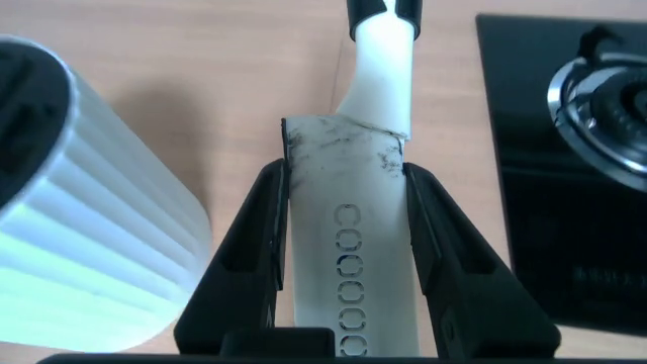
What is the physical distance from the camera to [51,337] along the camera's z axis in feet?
0.643

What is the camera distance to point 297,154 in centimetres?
13.6

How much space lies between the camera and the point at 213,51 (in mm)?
464

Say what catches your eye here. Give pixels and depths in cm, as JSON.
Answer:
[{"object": "white knife", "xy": [347, 166], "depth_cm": 12.8}, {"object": "black cooktop", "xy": [566, 152], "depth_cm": 34.9}]

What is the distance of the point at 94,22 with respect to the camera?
0.516 metres

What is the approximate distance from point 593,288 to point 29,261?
400 millimetres

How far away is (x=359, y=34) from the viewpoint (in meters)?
0.149

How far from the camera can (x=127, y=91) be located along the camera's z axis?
0.432 m

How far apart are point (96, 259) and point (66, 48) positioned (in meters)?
0.466

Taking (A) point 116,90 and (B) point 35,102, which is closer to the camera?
(B) point 35,102

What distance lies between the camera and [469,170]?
0.347 m

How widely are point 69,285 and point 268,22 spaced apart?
43.4 centimetres

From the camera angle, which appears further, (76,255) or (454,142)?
(454,142)

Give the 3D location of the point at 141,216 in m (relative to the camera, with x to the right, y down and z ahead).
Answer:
(-0.115, 0.023, 0.209)

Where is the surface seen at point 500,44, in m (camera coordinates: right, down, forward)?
(0.245, -0.183, 0.440)

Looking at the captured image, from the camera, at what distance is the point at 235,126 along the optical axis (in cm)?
39.2

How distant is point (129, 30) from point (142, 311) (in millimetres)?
449

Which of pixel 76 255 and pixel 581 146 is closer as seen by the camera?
pixel 76 255
